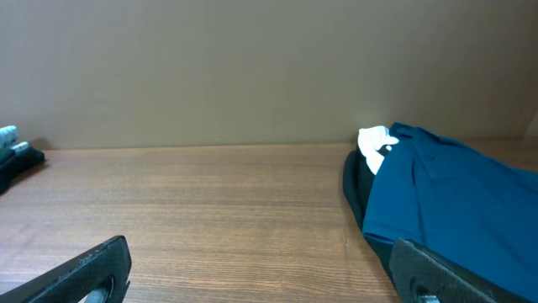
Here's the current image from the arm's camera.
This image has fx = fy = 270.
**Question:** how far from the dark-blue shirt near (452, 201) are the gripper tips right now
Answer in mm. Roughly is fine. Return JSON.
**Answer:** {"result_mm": 363}

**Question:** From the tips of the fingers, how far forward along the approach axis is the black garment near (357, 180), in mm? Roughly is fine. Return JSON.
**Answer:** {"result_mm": 324}

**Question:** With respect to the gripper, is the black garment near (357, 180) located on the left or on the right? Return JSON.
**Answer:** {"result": "right"}

